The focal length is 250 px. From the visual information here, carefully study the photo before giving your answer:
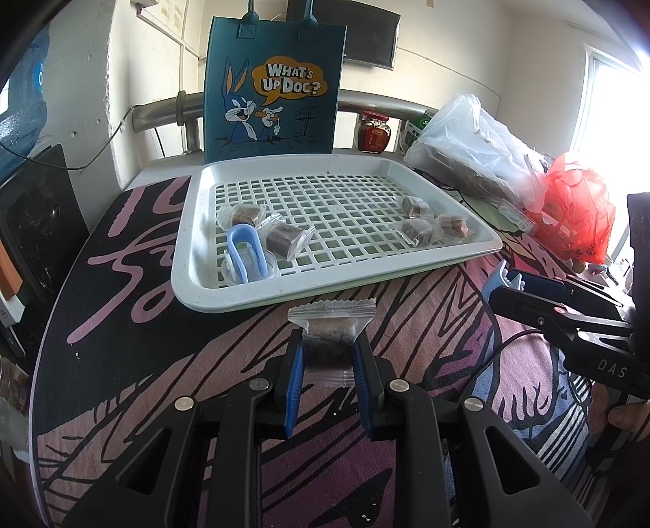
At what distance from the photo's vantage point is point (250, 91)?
1.147ft

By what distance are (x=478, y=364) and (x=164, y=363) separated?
0.22 m

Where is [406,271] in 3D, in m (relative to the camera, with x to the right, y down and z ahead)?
(0.056, -0.001, 0.170)

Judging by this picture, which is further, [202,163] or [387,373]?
[202,163]

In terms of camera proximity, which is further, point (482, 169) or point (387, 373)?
point (482, 169)

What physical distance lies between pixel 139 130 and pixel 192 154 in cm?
14.9

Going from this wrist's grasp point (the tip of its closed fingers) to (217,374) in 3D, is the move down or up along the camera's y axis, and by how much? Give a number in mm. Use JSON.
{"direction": "down", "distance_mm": 27}

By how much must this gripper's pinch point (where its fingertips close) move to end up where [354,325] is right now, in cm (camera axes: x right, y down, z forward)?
(1.3, -1.2, -2.3)

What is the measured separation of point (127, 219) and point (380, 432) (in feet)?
1.11

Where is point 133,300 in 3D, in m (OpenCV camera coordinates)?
(-0.156, 0.022, 0.157)

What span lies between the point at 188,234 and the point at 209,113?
32.1 cm

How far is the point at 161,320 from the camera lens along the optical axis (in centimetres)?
15.1

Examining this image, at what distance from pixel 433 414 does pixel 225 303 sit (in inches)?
4.47

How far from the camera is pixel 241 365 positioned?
139 millimetres

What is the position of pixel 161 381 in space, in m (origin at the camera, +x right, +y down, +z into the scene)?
(-0.102, 0.067, 0.119)

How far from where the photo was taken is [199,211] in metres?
0.21

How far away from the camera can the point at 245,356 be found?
14.4 cm

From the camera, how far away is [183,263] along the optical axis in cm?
14.7

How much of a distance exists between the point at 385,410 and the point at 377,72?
73.82 inches

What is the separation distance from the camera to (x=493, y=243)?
0.22 meters

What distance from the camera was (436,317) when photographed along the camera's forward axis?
0.610 ft

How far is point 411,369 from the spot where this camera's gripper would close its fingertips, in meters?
0.07

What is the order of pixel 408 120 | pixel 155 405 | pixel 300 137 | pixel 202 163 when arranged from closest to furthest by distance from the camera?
pixel 155 405, pixel 202 163, pixel 300 137, pixel 408 120

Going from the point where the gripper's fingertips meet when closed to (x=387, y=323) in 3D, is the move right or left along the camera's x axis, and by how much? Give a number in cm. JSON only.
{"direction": "right", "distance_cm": 4.5}

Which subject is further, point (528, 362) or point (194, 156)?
point (194, 156)

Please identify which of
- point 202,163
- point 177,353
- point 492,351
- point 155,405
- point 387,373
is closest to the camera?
point 387,373

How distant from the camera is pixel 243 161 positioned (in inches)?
12.02
